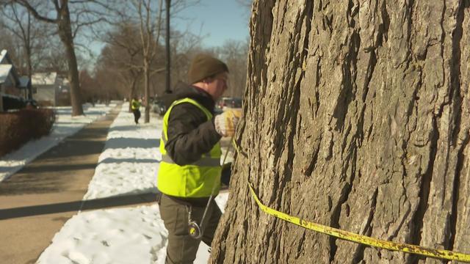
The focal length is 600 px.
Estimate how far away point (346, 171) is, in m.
3.085
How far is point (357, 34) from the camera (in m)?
3.020
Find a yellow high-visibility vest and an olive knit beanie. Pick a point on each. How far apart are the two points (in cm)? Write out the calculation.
Yellow high-visibility vest: pixel (192, 172), depth ≈ 425.5 cm
Olive knit beanie: pixel (205, 67), depth ≈ 426.6 cm
Gap in the image plane ≈ 75.2 cm
Depth gap = 426.6 − 425.5 = 1.1 cm
Straight-line distance = √(gap in the image plane² + depth gap²) = √(75.2² + 1.1²) = 75.2 cm
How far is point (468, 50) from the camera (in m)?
2.863
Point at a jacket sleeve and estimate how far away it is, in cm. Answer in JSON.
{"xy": [189, 134], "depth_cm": 391.6}
